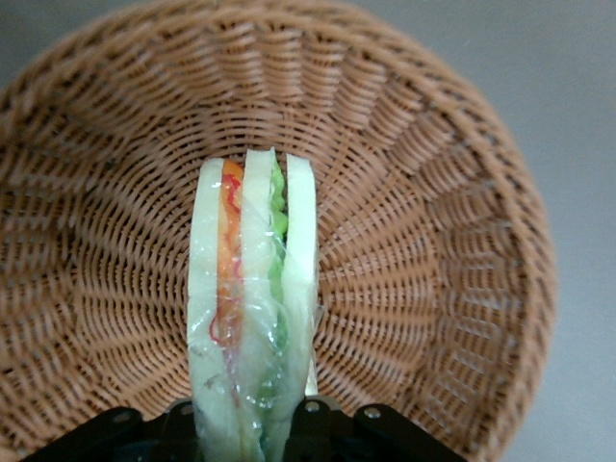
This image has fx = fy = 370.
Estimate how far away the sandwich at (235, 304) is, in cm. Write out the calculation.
Actual size: about 4.6 cm
Opposite edges: (187, 304), (317, 304)
Size in pixels = 317 - 187 = 130 px
Distance from the camera = focal length * actual size / size in pixels = 370 * 4.6 / 130 = 13.1 cm
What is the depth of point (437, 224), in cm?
20.9
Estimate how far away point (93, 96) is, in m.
0.169
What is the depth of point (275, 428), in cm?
12.0
